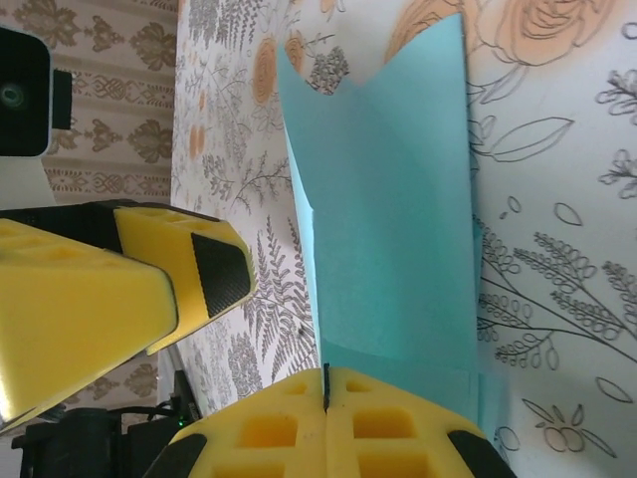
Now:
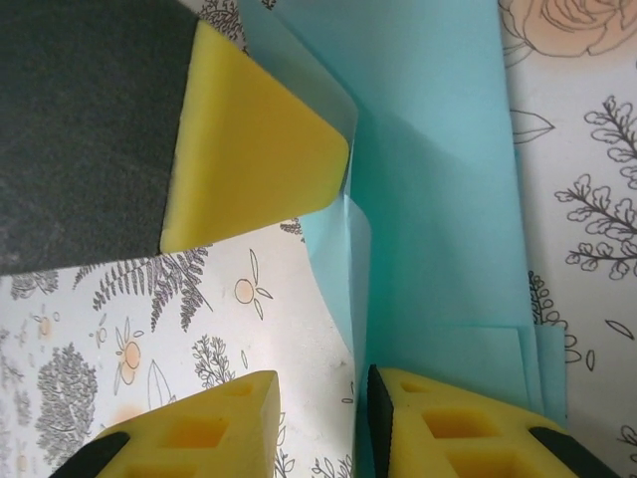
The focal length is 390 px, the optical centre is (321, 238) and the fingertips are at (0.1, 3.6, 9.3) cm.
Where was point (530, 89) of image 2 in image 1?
[539, 98]
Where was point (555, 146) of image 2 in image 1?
[583, 135]
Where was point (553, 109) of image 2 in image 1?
[566, 105]
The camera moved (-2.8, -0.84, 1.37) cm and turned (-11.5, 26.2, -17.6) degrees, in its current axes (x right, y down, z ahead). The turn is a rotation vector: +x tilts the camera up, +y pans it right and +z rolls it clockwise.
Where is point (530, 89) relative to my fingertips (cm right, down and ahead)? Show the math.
Match in image 1: (539, 98)
Lens distortion: small
With the camera's turn undone = (539, 98) rotated by (11.5, -26.2, 17.6) degrees = (391, 75)
Disparity in x = 391 - 530 = -139 px
Pixels from centre = 391 - 321 = 70 px
Depth = (focal length * move right - pixels from centre * move ahead) / disparity = (390 * (-2.8) - 70 * 1.37) / (-139) = (-1092 - 95.9) / (-139) = -1187.9 / (-139) = 8.5 cm
Right of the camera = (x - centre x) * depth / focal length = (530 - 321) * 8.5 / 390 = 4.6 cm
Down from the camera = (y - centre y) * depth / focal length = (89 - 238) * 8.5 / 390 = -3.2 cm
From the fingertips = (right, down, depth) - fingertips = (4.6, -3.2, 8.5) - (0.1, 3.6, 9.3) = (4.5, -6.8, -0.8) cm
Between the fingers? no
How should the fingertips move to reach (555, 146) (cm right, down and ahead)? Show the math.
Match in image 1: (583, 135)
Lens distortion: small
With the camera's turn undone = (583, 135) rotated by (11.5, -26.2, 17.6) degrees = (408, 123)
Disparity in x = 408 - 555 = -147 px
Pixels from centre = 408 - 321 = 87 px
Depth = (focal length * move right - pixels from centre * move ahead) / disparity = (390 * (-2.8) - 87 * 1.37) / (-147) = (-1092 - 119.19) / (-147) = -1211.19 / (-147) = 8.2 cm
Right of the camera = (x - centre x) * depth / focal length = (555 - 321) * 8.2 / 390 = 4.9 cm
Down from the camera = (y - centre y) * depth / focal length = (146 - 238) * 8.2 / 390 = -1.9 cm
From the fingertips = (right, down, depth) - fingertips = (4.9, -1.9, 8.2) - (0.1, 3.6, 9.3) = (4.8, -5.5, -1.1) cm
Between the fingers? no
